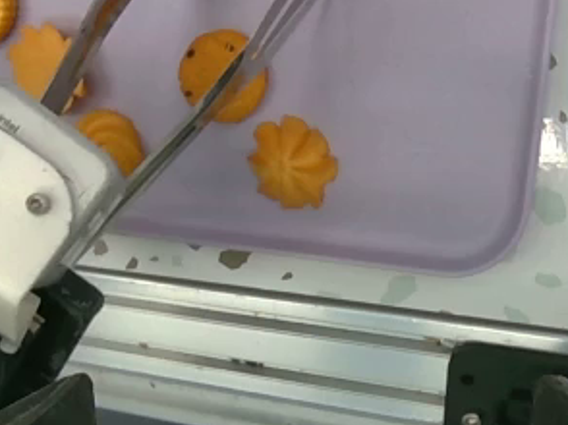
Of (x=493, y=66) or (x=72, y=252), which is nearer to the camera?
(x=72, y=252)

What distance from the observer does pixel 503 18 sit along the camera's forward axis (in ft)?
1.026

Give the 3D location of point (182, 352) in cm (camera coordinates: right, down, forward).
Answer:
(-5.7, 7.8, 42.2)

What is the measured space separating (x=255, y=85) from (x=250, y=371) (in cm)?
15.4

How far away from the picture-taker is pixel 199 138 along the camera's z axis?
0.376 m

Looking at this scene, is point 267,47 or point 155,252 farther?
point 155,252

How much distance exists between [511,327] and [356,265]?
0.260ft

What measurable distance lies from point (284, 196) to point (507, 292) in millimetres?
113

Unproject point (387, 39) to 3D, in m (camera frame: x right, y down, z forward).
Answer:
(0.044, -0.073, 0.332)

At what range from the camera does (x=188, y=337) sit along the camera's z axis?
416mm

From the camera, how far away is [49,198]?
191 millimetres

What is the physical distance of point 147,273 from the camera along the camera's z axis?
0.416 meters

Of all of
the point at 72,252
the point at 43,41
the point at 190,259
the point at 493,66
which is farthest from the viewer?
the point at 190,259

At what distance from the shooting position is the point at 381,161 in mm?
347

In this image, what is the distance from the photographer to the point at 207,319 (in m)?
0.410

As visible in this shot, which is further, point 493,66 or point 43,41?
point 43,41

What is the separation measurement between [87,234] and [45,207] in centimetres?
2.1

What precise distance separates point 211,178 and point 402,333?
0.121m

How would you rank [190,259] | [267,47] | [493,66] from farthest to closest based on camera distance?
1. [190,259]
2. [267,47]
3. [493,66]

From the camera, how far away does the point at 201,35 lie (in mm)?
356

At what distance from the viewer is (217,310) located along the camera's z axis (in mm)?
407

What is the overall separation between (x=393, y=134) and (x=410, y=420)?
0.148 meters

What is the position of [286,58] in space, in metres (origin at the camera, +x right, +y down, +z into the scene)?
(0.002, -0.067, 0.349)
